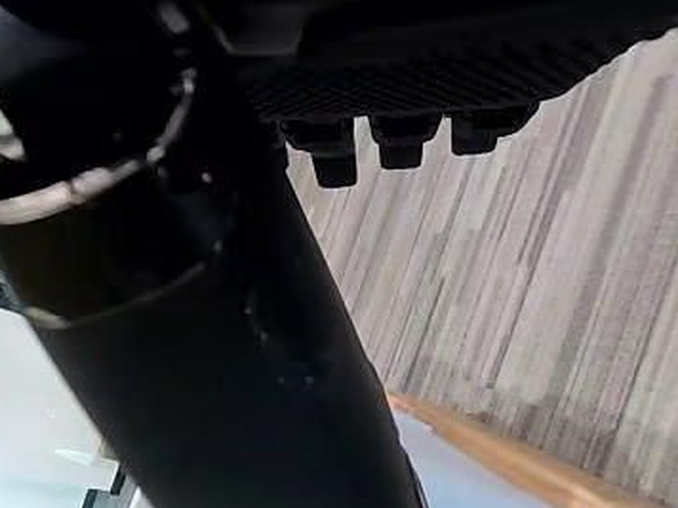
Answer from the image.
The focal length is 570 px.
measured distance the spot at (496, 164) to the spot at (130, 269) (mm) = 1117
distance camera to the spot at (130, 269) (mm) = 52
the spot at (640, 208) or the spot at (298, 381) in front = spot at (298, 381)
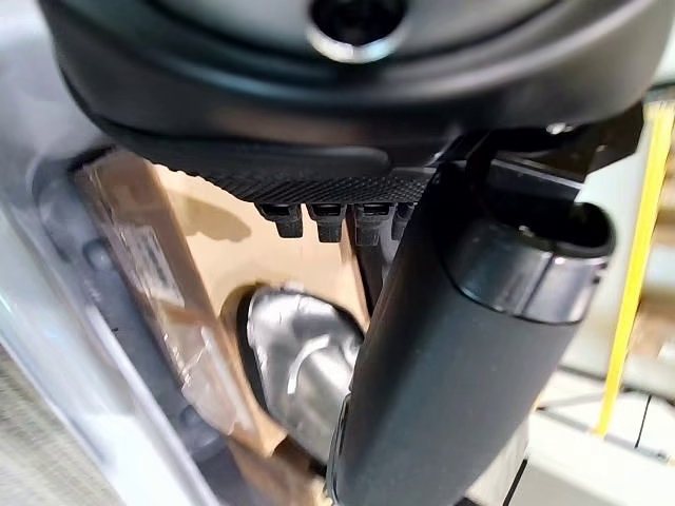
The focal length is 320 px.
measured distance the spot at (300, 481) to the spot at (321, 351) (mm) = 161
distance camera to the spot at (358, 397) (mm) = 73
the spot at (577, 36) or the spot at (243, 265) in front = spot at (577, 36)
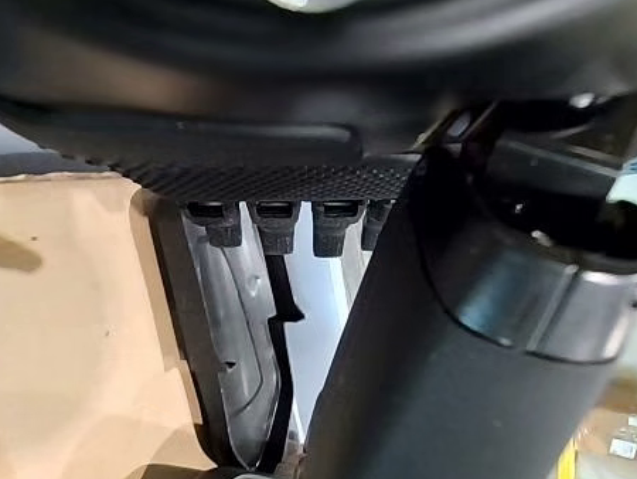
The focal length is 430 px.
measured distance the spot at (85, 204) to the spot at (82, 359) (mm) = 110
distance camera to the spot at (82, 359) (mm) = 295
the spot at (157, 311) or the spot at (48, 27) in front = spot at (48, 27)
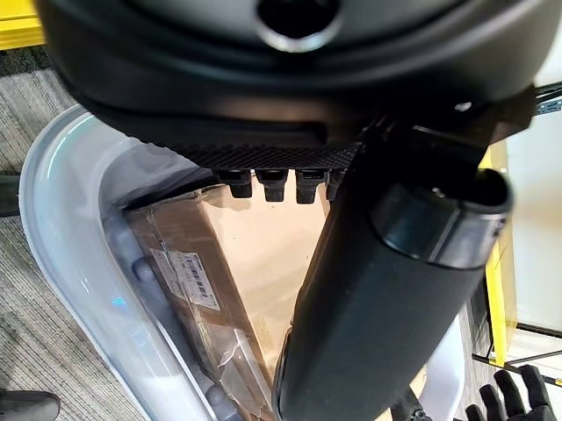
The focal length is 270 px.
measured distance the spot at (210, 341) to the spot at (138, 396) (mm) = 184
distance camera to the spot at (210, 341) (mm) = 328
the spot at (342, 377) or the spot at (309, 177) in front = spot at (342, 377)
